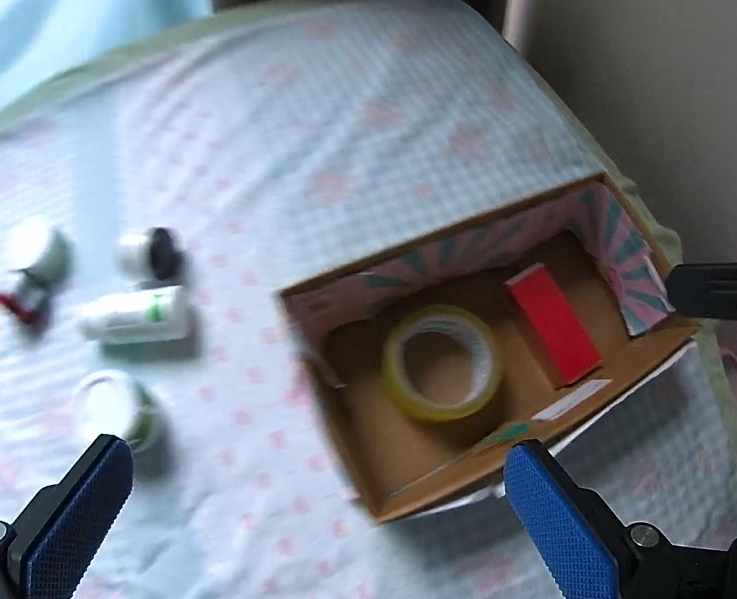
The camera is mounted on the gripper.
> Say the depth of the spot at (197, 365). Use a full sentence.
From the viewpoint of this photo, the spot at (197, 365) is 384 mm away.
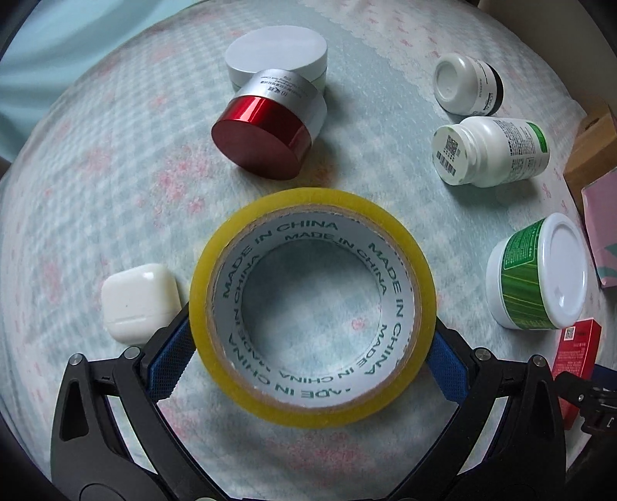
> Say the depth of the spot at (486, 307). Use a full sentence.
From the viewpoint of this photo, the spot at (486, 307) is 129 mm away.
